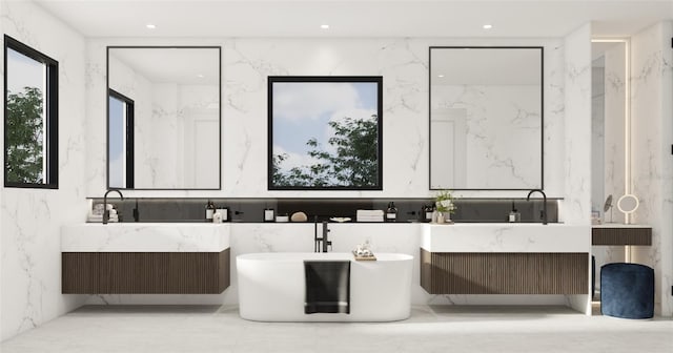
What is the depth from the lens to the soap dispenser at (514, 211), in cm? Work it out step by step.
Edges: (514, 200), (513, 222)
True span across the line of sight ≈ 22.0 cm
Span in pixels = √((514 − 513)² + (222 − 200)²) = 22 px
Focal length ≈ 630 px
Depth = focal length × true span / span in pixels = 630 × 22.0 / 22 = 630.0 cm
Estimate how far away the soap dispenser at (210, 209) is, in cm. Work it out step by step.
Edges: (211, 201), (208, 221)
True span across the line of sight ≈ 20.2 cm
Span in pixels = √((211 − 208)² + (221 − 201)²) = 20 px
Depth = focal length × true span / span in pixels = 630 × 20.2 / 20 = 636.3 cm
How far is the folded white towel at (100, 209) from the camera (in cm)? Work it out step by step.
Edges: (92, 210), (115, 210)
True span across the line of sight ≈ 22.7 cm
Span in pixels = 115 − 92 = 23 px
Depth = focal length × true span / span in pixels = 630 × 22.7 / 23 = 621.8 cm
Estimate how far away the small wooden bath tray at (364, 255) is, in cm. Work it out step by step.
Edges: (353, 255), (375, 255)
True span across the line of sight ≈ 19.6 cm
Span in pixels = 375 − 353 = 22 px
Depth = focal length × true span / span in pixels = 630 × 19.6 / 22 = 561.3 cm
